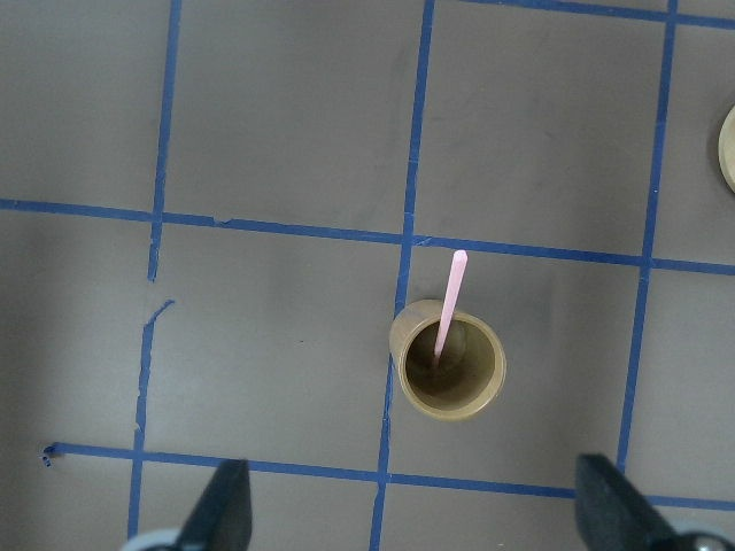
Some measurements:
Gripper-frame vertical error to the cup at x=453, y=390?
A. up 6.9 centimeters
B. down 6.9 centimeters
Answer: B
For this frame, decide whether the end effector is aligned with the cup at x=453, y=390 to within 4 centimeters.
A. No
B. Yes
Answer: A
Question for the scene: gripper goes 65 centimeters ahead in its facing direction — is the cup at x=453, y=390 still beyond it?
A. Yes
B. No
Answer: B
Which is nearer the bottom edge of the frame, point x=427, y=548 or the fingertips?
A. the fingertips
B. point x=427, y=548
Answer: B
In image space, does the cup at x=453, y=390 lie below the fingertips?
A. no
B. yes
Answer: A
